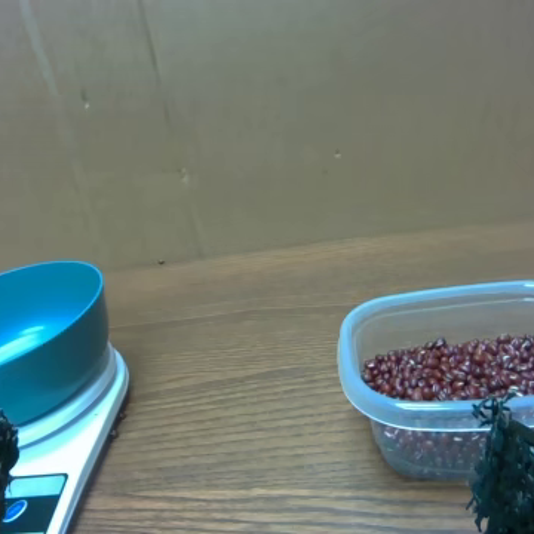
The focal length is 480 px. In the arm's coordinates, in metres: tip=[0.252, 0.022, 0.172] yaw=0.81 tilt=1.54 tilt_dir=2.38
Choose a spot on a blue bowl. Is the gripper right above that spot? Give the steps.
Blue bowl: at (11, 331)
Spot straight below the gripper: below the image
Offset right in the image ~ -0.250 m
Offset up in the image ~ 0.294 m
Image right, in the arm's axes = (cos(yaw), sin(yaw)) = (cos(0.81), sin(0.81)) = (0.689, 0.724)
Image up, in the arm's axes = (-sin(yaw), cos(yaw)) = (-0.724, 0.689)
Move = offset right * image right + offset up * image up = -0.250 * (0.689, 0.724) + 0.294 * (-0.724, 0.689) = (-0.385, 0.022) m
Goal = tip + move = (0.252, 0.022) + (-0.385, 0.022) = (-0.133, 0.044) m
Distance to move = sqrt((-0.385)**2 + 0.022**2) = 0.386 m
Lined up (within 0.02 m)? 0.386 >= 0.02, so no
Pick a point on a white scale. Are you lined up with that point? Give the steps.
White scale: at (64, 439)
Spot straight below the gripper: below the image
Offset right in the image ~ -0.167 m
Offset up in the image ~ 0.182 m
Image right, in the arm's axes = (cos(yaw), sin(yaw)) = (cos(0.81), sin(0.81)) = (0.689, 0.724)
Image up, in the arm's axes = (-sin(yaw), cos(yaw)) = (-0.724, 0.689)
Move = offset right * image right + offset up * image up = -0.167 * (0.689, 0.724) + 0.182 * (-0.724, 0.689) = (-0.247, 0.004) m
Goal = tip + move = (0.252, 0.022) + (-0.247, 0.004) = (0.005, 0.026) m
Distance to move = sqrt((-0.247)**2 + 0.004**2) = 0.247 m
Lined up (within 0.02 m)? 0.247 >= 0.02, so no
